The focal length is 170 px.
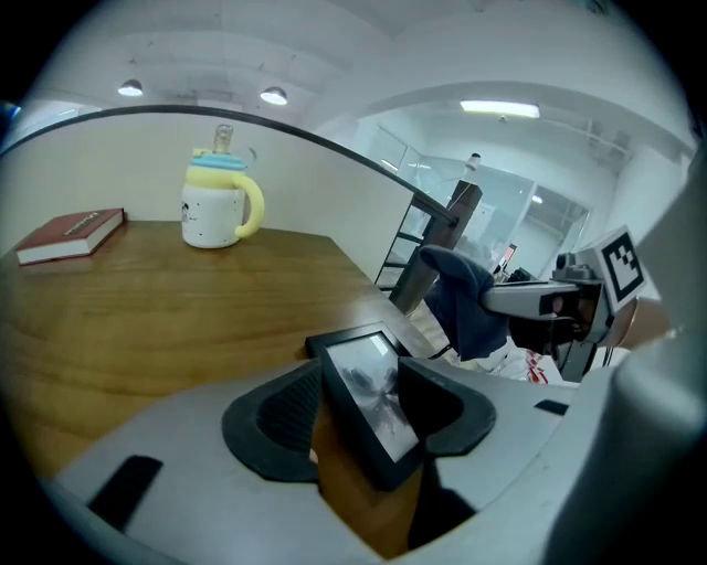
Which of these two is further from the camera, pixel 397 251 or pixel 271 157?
pixel 397 251

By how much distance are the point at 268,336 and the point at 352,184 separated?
46.8cm

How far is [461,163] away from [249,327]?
384.5 centimetres

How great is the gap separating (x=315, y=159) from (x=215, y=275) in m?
0.366

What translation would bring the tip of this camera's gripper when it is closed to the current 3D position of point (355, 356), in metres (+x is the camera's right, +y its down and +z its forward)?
(-0.010, 0.030, 0.059)

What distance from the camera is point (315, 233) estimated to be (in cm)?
49.4

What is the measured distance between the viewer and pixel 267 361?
0.139 m

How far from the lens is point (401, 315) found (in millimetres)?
290

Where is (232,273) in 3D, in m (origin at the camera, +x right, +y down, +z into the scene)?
(-0.191, -0.011, 0.219)

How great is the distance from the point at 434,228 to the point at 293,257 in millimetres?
884

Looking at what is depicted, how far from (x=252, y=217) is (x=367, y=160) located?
15.64 inches

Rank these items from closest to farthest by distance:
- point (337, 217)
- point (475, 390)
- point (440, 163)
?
point (475, 390)
point (337, 217)
point (440, 163)

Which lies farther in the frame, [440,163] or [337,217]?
[440,163]

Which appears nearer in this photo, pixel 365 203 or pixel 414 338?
pixel 414 338

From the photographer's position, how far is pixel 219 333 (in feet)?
0.452

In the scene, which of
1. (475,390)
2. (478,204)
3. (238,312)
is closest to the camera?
(475,390)

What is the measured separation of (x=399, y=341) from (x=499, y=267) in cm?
351.3

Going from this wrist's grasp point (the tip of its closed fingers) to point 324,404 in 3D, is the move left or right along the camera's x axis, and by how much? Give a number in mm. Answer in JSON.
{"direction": "left", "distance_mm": 37}

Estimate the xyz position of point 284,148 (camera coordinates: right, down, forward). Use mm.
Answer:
(-176, -319, 318)

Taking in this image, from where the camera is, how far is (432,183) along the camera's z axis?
2.990 meters

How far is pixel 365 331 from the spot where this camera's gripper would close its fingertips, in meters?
0.095

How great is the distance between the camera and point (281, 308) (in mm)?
204

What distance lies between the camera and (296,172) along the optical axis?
1.207ft

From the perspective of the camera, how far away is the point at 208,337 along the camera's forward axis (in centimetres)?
12.8

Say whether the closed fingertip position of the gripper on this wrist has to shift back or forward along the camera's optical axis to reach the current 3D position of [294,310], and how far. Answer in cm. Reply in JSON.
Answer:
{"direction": "forward", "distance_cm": 9.9}

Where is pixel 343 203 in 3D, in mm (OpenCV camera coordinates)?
(-44, -237, 482)

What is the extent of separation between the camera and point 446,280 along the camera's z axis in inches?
6.63
